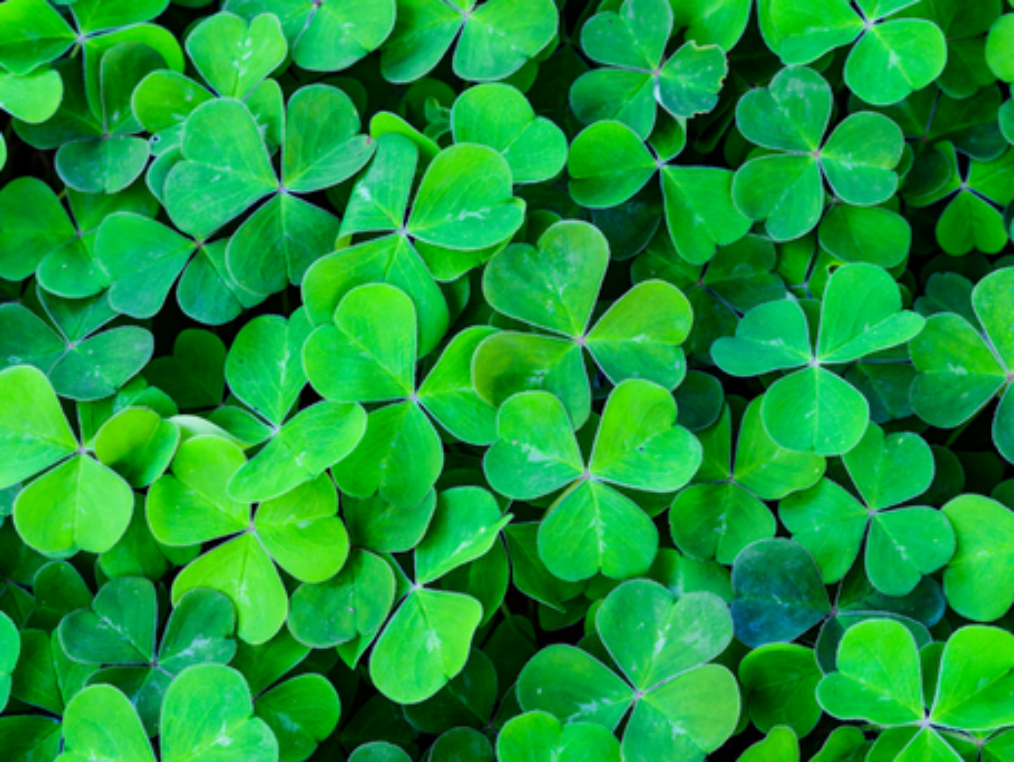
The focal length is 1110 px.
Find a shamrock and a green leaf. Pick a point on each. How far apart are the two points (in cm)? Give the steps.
Shamrock: pixel (391, 379), depth ≈ 17.2 cm
Green leaf: pixel (301, 451), depth ≈ 16.9 cm
Difference in the image plane ≈ 1.7 cm
Depth difference = 17.2 − 16.9 = 0.3 cm
Straight-line distance = √(difference in the image plane² + depth difference²) = √(1.7² + 0.3²) = 1.7 cm
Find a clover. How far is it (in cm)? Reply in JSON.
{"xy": [420, 230], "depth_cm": 17.4}
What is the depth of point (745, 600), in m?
0.17
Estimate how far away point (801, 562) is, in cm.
17.4
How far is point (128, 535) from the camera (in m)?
0.18
